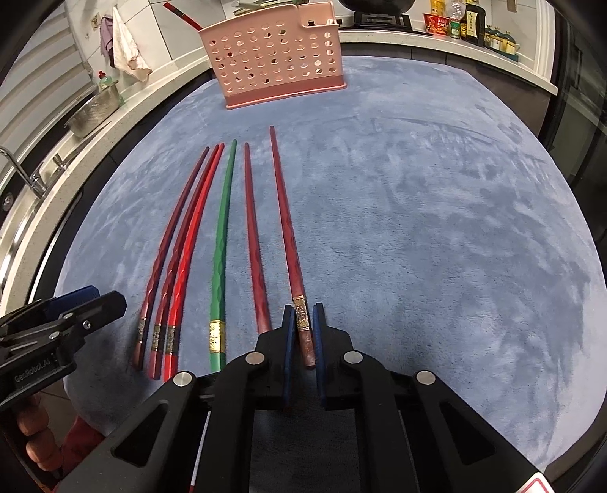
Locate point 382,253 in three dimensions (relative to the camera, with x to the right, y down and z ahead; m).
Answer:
(0.046, -0.001, 0.137)

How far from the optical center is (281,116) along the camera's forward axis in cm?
25.1

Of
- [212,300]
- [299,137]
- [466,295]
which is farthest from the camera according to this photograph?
[299,137]

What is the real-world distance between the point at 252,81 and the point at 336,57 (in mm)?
123

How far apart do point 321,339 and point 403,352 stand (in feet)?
0.158

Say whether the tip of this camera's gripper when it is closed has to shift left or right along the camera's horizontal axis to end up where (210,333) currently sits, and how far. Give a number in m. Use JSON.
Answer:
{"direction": "left", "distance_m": 0.056}

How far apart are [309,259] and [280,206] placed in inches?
2.00

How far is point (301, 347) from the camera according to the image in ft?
0.381

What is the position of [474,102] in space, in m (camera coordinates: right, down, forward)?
(0.257, -0.233, 0.229)

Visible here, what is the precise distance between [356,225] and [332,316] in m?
0.062

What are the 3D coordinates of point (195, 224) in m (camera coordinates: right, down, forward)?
(-0.089, -0.025, 0.175)

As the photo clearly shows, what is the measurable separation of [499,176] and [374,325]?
0.595ft

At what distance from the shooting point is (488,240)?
0.125 m

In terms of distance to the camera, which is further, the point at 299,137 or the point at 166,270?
the point at 299,137

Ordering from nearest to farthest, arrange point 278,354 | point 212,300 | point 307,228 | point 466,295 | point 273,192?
point 278,354 → point 466,295 → point 212,300 → point 307,228 → point 273,192

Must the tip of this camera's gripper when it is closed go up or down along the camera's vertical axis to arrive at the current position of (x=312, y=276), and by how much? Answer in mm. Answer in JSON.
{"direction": "up", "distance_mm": 24}

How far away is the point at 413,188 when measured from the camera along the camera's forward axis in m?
0.158

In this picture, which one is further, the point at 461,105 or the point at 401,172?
the point at 461,105

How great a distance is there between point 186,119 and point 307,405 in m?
0.442

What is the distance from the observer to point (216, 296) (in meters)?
0.136

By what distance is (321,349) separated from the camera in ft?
0.281

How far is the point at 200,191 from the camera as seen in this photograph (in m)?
0.200

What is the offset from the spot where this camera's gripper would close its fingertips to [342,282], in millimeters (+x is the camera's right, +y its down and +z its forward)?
(20, -21, 3)

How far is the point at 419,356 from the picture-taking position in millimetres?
102

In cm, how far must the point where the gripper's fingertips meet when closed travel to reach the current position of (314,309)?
1.3

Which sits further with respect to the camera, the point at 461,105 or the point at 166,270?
the point at 461,105

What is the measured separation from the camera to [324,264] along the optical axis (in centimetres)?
14.0
